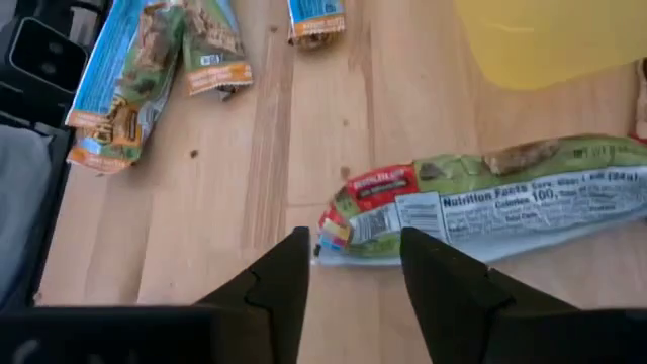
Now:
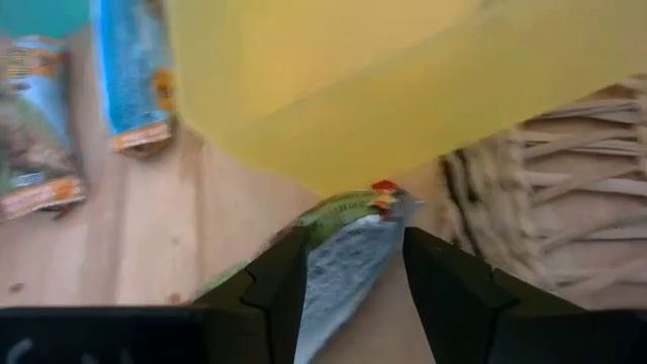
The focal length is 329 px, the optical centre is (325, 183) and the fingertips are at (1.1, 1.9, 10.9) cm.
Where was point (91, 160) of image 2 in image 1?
[253, 52]
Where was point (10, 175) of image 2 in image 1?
[192, 55]
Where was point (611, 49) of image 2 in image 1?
out of view
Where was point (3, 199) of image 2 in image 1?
[190, 75]
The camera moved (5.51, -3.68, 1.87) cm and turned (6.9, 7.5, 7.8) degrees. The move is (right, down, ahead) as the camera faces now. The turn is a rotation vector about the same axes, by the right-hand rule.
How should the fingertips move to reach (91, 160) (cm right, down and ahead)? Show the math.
Match in image 1: (253, 52)
Lens distortion: small
Without the rotation = (253, 52) rotated by (-6.9, -7.5, -7.8) degrees = (195, 105)
Shift in x = 195 - 91 = 104 px
Pixels from centre = 195 - 325 = -130 px
Depth = (focal length * move right - pixels from centre * move ahead) / shift = (329 * 5.51 - (-130) * 1.87) / 104 = (1812.79 - (-243.1)) / 104 = 2055.89 / 104 = 19.8 cm
Right of the camera ≈ -14.3 cm
Down from the camera ≈ -1.4 cm
From the fingertips = (right, down, depth) - fingertips = (-14.3, -1.4, 19.8) - (1.1, 1.9, 10.9) = (-15.4, -3.3, 8.9) cm
Between the fingers? no
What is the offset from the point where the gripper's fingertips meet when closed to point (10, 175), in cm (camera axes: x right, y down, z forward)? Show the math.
Match in image 1: (192, 55)
Lens distortion: small
Without the rotation = (192, 55) rotated by (-6.9, -7.5, -7.8) degrees = (131, 114)
Shift in x = 131 - 10 = 121 px
Pixels from centre = 131 - 325 = -194 px
Depth = (focal length * move right - pixels from centre * move ahead) / shift = (329 * 5.51 - (-194) * 1.87) / 121 = (1812.79 - (-362.78)) / 121 = 2175.57 / 121 = 18.0 cm
Right of the camera ≈ -17.4 cm
Down from the camera ≈ -0.5 cm
From the fingertips = (right, down, depth) - fingertips = (-17.4, -0.5, 18.0) - (1.1, 1.9, 10.9) = (-18.5, -2.4, 7.1) cm
Between the fingers? no
